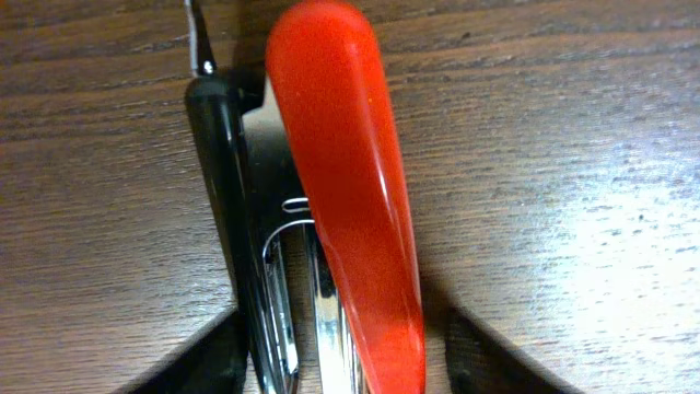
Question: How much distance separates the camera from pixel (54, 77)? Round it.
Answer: 7 centimetres

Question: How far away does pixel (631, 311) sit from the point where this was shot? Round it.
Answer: 9 centimetres

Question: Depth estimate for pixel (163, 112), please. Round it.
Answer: 7 centimetres

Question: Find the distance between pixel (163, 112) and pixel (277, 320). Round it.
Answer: 5 centimetres

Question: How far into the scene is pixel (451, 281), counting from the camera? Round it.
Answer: 9 centimetres

